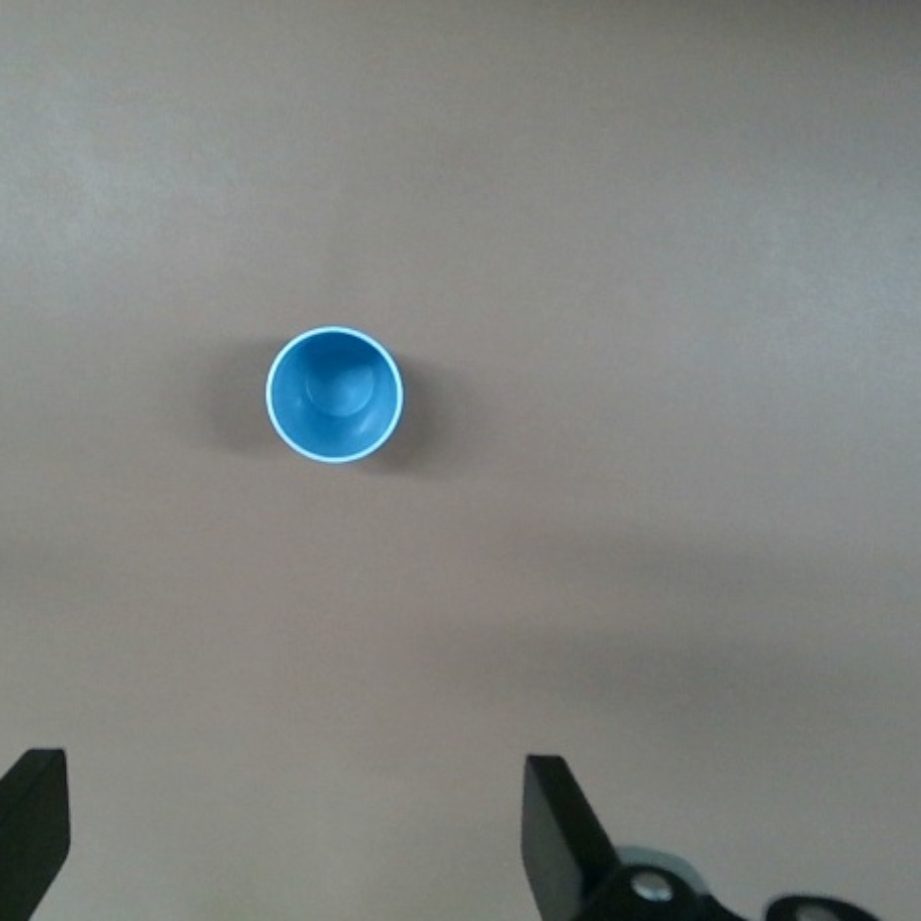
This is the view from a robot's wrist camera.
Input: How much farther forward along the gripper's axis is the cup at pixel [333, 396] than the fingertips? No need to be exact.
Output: 401 millimetres
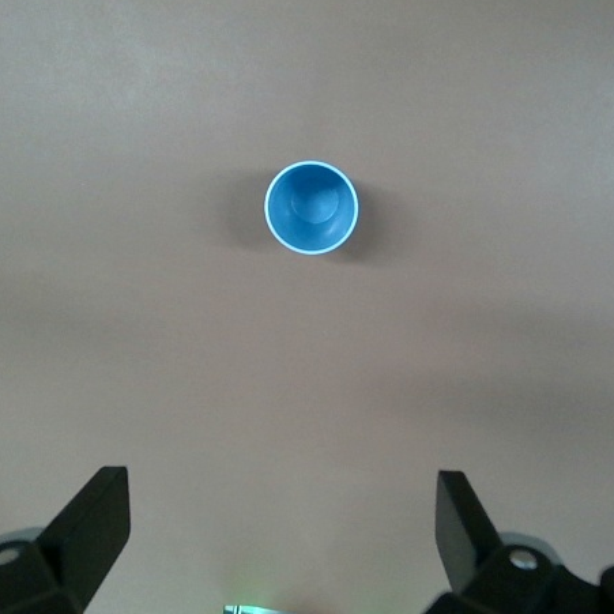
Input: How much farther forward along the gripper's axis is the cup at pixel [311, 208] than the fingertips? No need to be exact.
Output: 396 millimetres
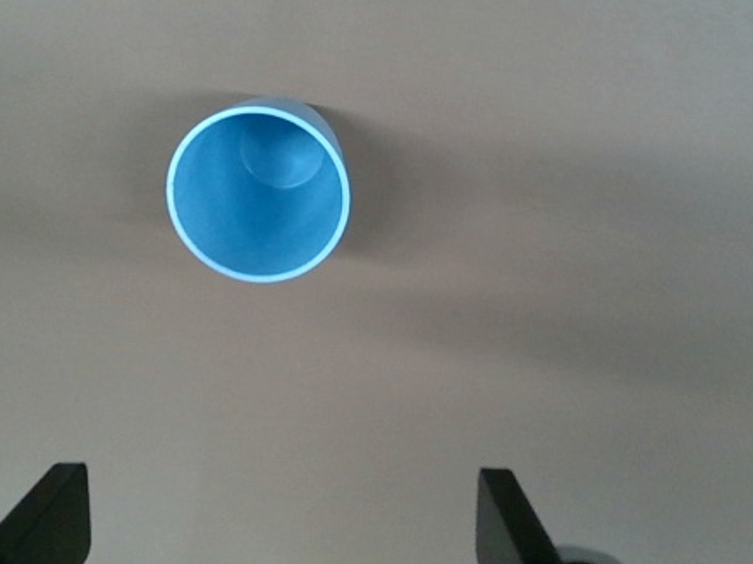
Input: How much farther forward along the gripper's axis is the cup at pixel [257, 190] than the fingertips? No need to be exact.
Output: 228 millimetres
